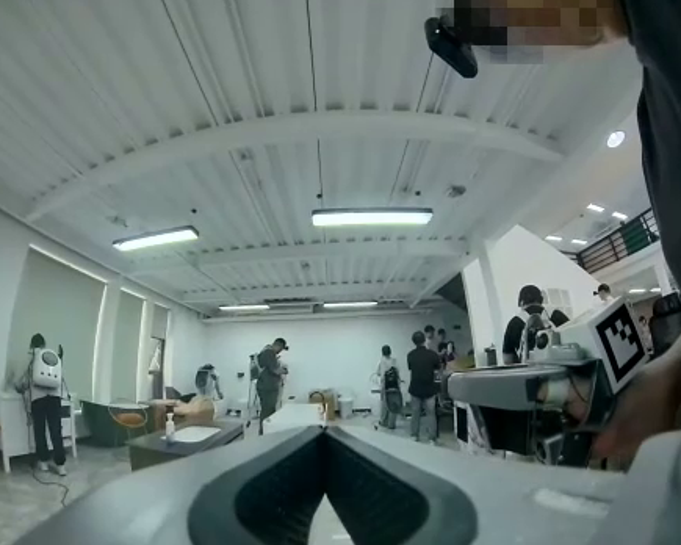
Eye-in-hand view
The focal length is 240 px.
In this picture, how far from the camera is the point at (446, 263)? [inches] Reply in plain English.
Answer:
The point at (446, 263) has a depth from the camera of 147.0in.
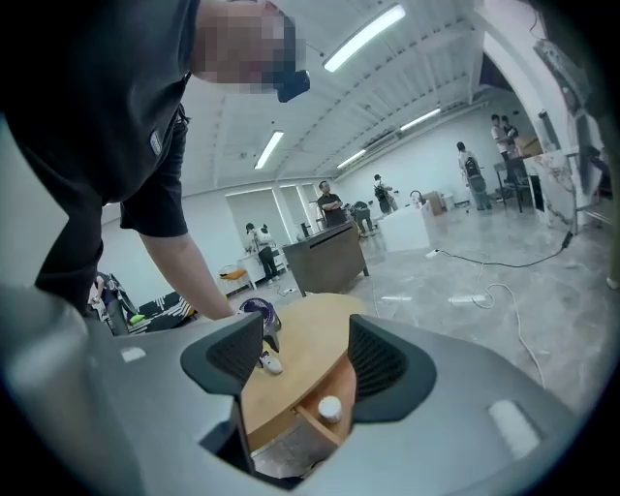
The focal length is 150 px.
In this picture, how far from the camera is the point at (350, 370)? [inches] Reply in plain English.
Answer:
The point at (350, 370) has a depth from the camera of 15.2in.
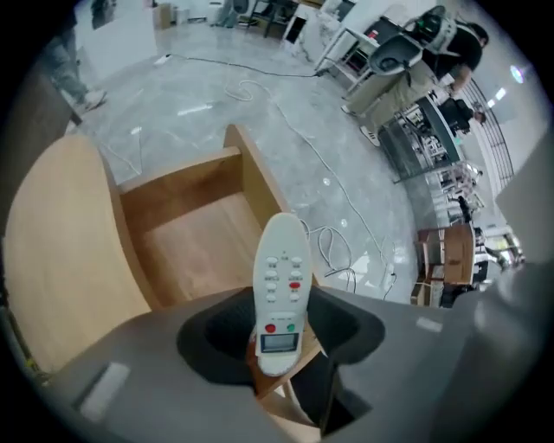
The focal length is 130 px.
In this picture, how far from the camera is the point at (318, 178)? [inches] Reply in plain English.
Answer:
The point at (318, 178) has a depth from the camera of 27.8in.
